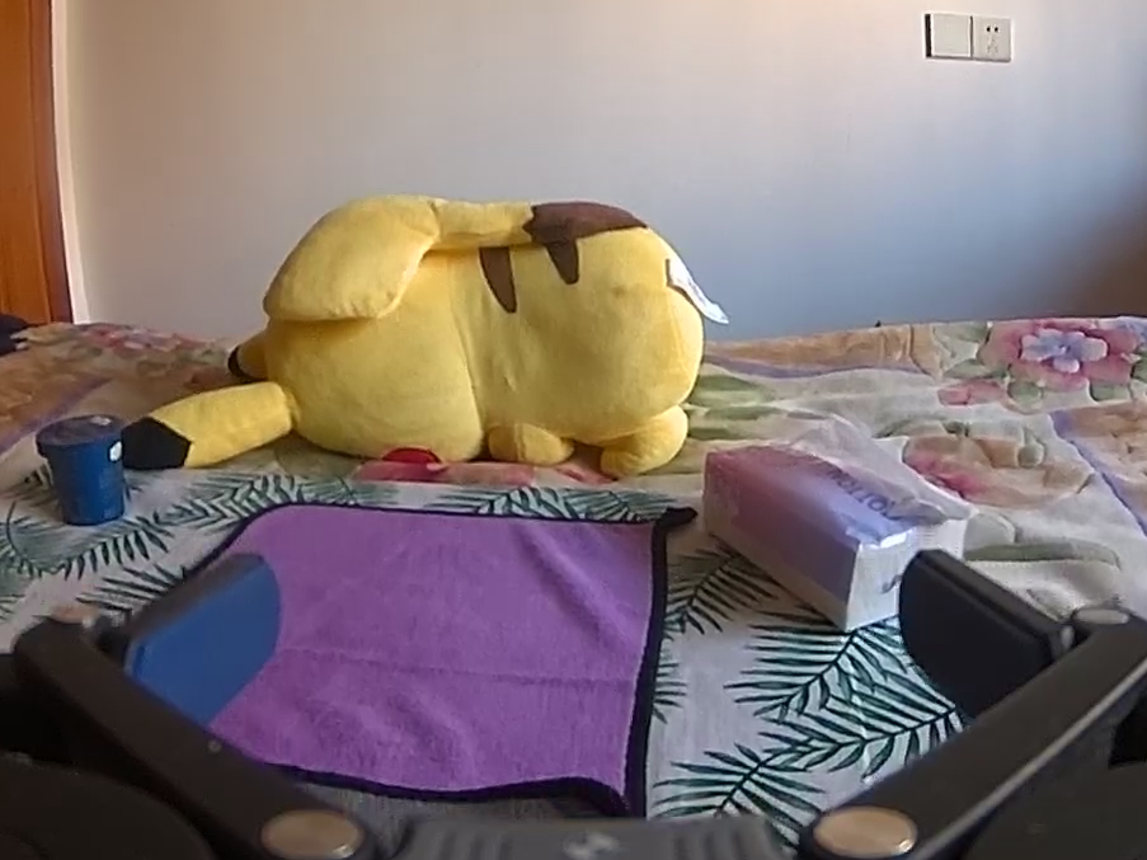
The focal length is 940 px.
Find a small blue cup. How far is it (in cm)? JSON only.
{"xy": [84, 449], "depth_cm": 58.1}
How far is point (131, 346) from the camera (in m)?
1.03
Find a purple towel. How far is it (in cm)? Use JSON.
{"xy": [451, 656], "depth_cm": 45.5}
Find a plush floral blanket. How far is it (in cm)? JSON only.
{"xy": [1086, 460], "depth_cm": 72.4}
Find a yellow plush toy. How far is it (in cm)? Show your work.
Position in the image: (451, 328)
Edges: (421, 447), (425, 198)
Apparent span = √((425 − 421)² + (447 − 198)²) = 249 px
True span ≈ 21.3 cm
Distance from the camera = focal length × true span / apparent span = 940 × 21.3 / 249 = 80.4 cm
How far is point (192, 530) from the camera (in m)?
0.59
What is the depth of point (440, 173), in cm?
179.6
